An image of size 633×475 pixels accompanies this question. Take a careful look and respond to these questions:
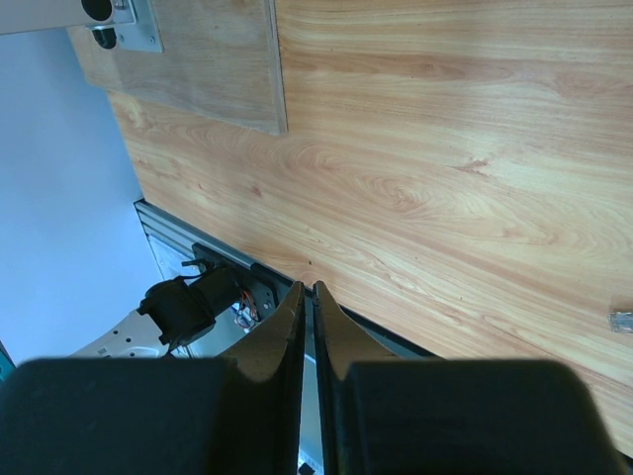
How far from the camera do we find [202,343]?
870mm

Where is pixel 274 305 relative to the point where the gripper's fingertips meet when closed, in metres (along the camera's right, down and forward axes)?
(-0.052, 0.078, 0.395)

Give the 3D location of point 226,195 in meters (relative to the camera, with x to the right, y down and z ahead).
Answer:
(-0.115, -0.054, 0.514)

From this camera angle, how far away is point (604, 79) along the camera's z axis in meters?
0.194

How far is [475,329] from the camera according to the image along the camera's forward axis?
33.1cm

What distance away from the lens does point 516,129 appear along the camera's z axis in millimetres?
233

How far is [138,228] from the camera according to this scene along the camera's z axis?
0.802m

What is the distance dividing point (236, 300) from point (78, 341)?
42.8cm

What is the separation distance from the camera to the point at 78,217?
0.704 metres

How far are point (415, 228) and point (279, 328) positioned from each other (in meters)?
0.249

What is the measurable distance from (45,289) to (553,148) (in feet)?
2.656

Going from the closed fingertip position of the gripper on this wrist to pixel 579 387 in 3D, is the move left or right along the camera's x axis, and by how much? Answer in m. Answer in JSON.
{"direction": "right", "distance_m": 0.024}

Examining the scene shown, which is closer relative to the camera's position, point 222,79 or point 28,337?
point 222,79

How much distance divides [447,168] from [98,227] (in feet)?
2.266

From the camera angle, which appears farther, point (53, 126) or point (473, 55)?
point (53, 126)

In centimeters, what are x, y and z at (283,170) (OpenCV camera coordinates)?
(-3.0, -6.9, 40.6)

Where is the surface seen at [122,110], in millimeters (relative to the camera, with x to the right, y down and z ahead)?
(-303, -200, 607)

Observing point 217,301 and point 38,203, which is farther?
point 38,203

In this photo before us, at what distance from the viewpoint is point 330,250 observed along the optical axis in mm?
417

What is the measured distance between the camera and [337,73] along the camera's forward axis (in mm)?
301

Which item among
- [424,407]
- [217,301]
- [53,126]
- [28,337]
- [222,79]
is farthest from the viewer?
[28,337]

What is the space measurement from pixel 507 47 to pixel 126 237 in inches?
30.11

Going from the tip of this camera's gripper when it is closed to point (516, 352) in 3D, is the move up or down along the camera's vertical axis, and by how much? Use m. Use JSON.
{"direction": "down", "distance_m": 0.076}

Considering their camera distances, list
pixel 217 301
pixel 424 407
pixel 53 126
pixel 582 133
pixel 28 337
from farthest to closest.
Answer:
pixel 28 337 → pixel 53 126 → pixel 217 301 → pixel 582 133 → pixel 424 407

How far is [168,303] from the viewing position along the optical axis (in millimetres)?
506

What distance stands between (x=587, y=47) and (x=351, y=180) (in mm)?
192

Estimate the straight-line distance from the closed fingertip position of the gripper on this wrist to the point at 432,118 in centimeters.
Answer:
17.7
